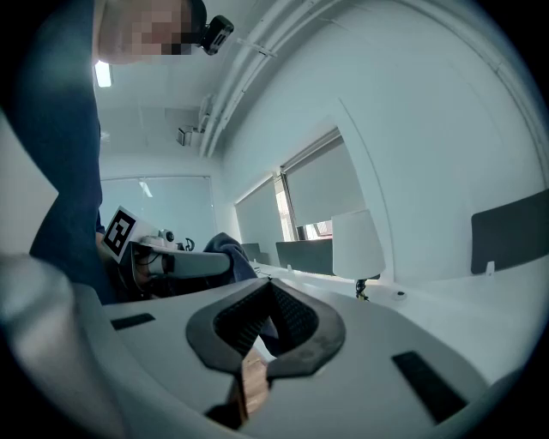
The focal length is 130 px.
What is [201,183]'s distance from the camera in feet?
7.19

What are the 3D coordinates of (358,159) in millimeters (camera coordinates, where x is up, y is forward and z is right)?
(311, 601, 460)

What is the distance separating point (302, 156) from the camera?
3.648 ft

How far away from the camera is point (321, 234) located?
1329 mm

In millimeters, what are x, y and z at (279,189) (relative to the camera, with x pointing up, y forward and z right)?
(303, 1431, 51)

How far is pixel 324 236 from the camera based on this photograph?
1.30 metres

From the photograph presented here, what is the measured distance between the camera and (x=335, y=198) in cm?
94.8

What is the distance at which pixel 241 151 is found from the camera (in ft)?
5.71

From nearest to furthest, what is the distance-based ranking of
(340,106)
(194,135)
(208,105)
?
(340,106)
(208,105)
(194,135)

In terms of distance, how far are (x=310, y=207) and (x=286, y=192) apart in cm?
33.1

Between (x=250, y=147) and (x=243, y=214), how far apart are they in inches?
43.01

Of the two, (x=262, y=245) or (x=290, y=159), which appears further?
(x=262, y=245)

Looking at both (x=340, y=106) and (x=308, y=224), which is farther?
(x=308, y=224)

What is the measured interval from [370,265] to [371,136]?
0.66 m

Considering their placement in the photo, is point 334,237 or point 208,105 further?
point 208,105

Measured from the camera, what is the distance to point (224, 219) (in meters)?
2.30

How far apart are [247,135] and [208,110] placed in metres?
0.93

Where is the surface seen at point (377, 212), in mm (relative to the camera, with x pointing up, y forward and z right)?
(24, 556, 524)

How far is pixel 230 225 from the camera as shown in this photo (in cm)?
234.0

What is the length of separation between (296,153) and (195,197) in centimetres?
191.9

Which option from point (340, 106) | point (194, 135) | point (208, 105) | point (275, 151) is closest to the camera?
point (340, 106)

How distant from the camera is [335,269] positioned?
347 millimetres

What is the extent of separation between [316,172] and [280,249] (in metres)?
0.74
